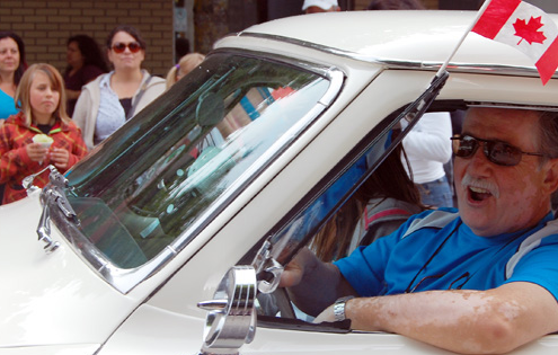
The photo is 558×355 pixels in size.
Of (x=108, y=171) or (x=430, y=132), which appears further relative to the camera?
(x=430, y=132)

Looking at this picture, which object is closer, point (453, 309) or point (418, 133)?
point (453, 309)

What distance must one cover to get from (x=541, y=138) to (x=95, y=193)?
1.12m

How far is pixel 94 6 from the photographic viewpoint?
9.68m

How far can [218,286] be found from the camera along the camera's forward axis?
69.1 inches

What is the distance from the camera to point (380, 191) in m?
3.03

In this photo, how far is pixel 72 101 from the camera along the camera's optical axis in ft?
25.4

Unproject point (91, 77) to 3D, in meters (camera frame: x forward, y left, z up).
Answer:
(7.89, 1.60, 0.86)

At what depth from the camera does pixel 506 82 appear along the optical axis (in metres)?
1.89

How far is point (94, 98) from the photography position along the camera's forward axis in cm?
611

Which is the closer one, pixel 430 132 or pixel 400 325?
pixel 400 325

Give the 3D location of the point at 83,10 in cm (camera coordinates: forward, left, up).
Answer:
(968, 205, 175)

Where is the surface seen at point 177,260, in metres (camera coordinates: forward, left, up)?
(1.76, 0.19, -0.16)

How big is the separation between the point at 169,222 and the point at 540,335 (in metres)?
0.80

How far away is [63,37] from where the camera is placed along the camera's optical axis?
969cm

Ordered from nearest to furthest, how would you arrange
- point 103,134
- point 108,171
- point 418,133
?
1. point 108,171
2. point 418,133
3. point 103,134

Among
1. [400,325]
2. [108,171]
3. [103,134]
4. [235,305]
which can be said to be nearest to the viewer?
[235,305]

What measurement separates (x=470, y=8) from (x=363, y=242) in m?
8.36

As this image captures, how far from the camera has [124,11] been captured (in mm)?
9722

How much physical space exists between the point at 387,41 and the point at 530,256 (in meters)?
0.65

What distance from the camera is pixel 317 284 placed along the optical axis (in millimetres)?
2452

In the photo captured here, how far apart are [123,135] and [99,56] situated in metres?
5.85

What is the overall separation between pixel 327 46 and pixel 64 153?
3.25 meters
